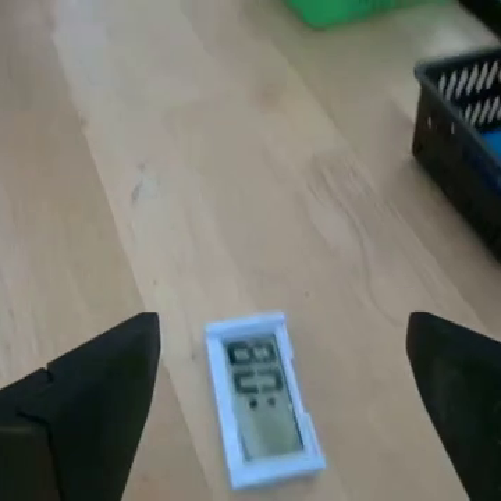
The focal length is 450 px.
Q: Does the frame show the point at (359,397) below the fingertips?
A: Yes.
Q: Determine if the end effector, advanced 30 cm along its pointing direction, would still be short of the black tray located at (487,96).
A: No.
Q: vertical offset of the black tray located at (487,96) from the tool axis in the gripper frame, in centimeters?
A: The gripper should go 4.9 cm up.
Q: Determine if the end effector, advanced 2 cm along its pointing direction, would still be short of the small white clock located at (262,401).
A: Yes.
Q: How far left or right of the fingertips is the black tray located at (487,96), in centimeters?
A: Just about 12.9 cm right.
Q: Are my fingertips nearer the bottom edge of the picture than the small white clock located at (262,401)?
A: No.
